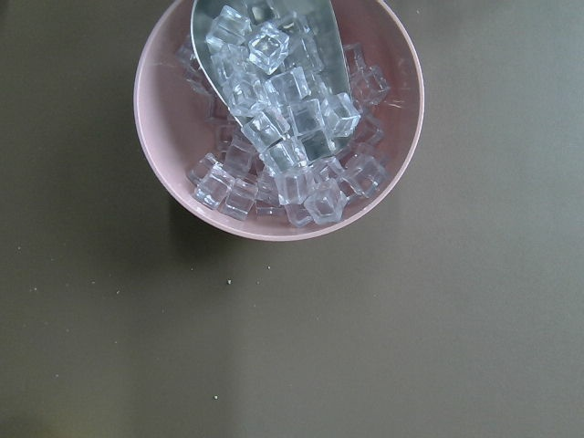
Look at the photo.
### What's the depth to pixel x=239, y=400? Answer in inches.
14.5 inches.

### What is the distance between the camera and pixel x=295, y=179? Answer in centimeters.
30.3 centimeters.

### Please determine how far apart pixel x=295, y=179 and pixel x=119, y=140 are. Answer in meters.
0.184 meters.

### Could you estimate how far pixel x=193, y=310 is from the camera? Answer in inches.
14.7 inches.

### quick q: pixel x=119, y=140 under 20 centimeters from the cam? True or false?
False.

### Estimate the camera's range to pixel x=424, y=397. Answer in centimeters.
36.9 centimeters.

